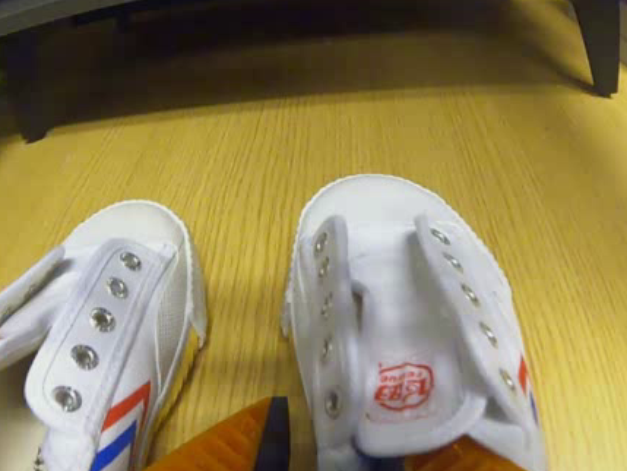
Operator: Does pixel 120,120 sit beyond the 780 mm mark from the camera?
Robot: no
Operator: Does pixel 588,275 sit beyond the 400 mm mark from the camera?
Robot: no
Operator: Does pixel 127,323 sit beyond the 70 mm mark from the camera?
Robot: yes
